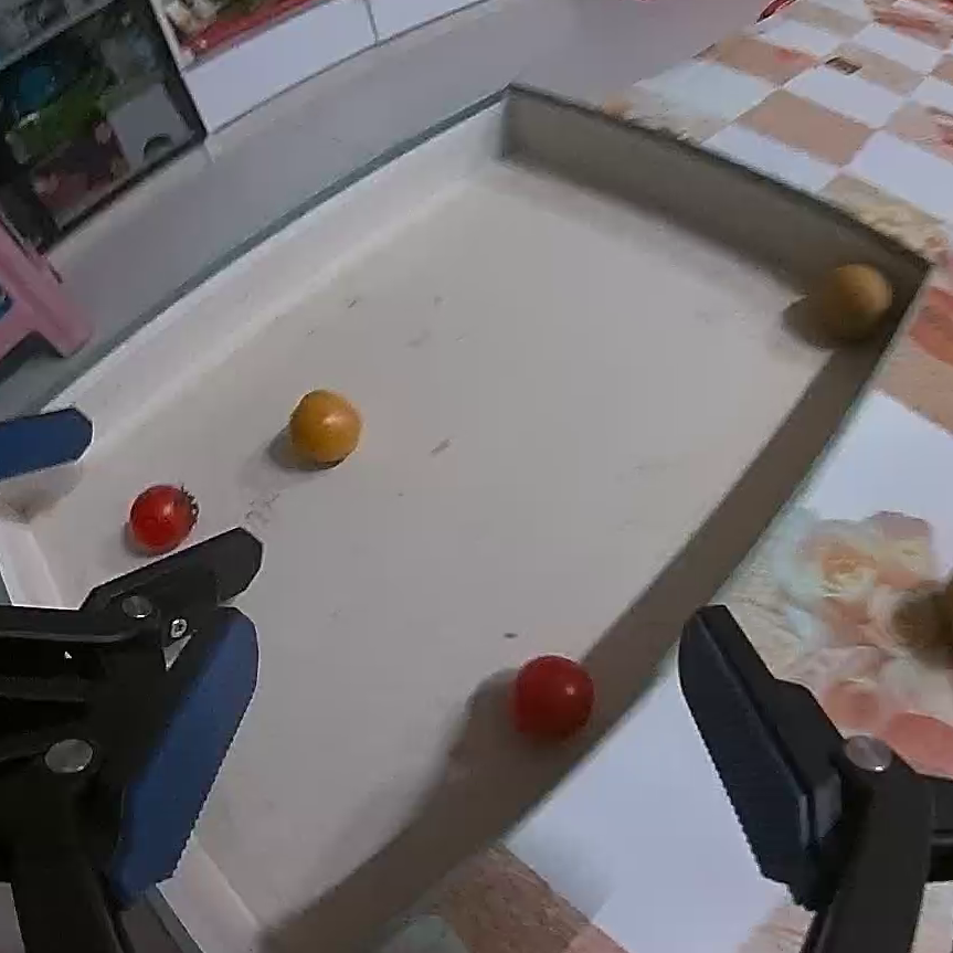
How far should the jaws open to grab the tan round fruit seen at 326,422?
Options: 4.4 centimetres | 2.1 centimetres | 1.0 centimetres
2.1 centimetres
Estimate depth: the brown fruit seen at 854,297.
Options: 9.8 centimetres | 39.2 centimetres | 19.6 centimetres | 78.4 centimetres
19.6 centimetres
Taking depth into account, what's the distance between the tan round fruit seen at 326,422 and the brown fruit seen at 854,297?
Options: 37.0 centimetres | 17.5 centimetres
17.5 centimetres
